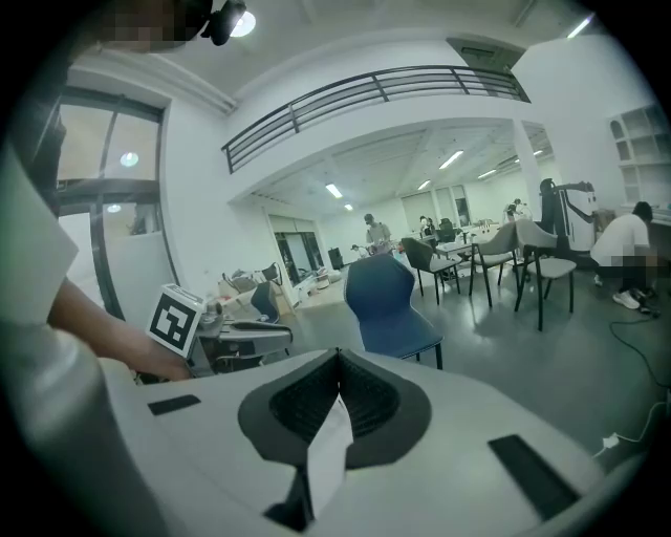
What's the range from the camera to the spot at pixel column 265, row 184? No need to be exact. Don't use digits.
two hundred eighty centimetres
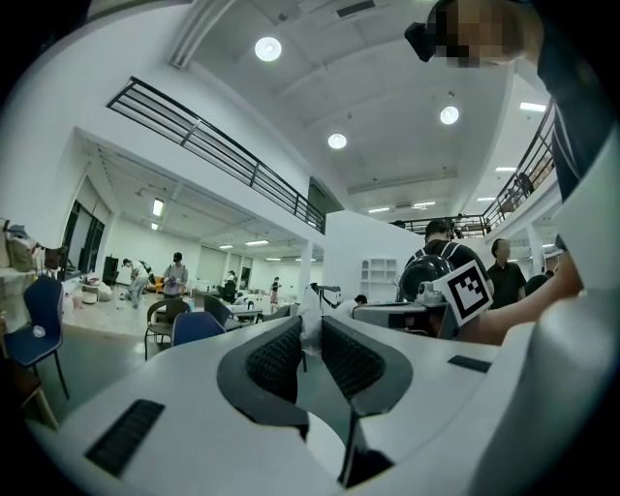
What's the range from the camera to the spot at pixel column 236, row 198? No need to be exact. Don't use digits.
two hundred seventy-nine centimetres
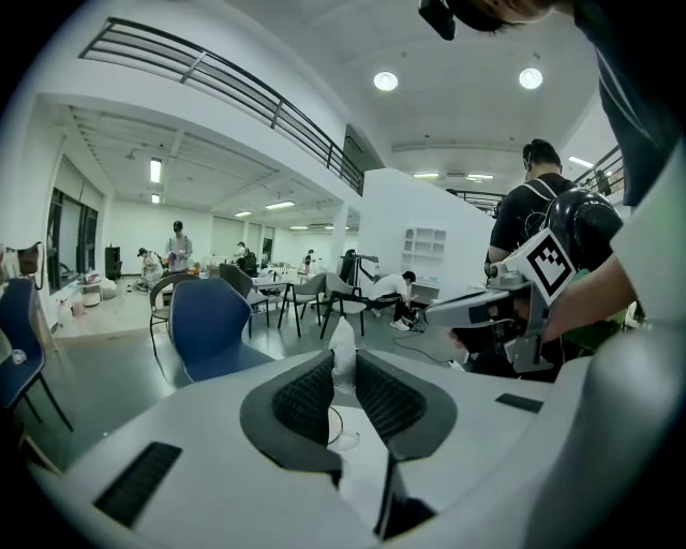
What's the range from the camera to the spot at pixel column 324, row 199? No need to be exact. Don't use digits.
five hundred two centimetres
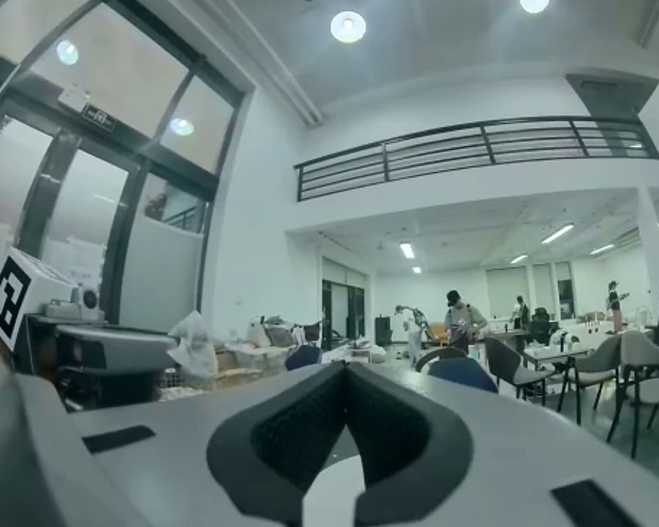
What's the range from the camera to the spot at pixel column 363, row 328? No need to be exact. Don't use digits.
six hundred ninety-one centimetres
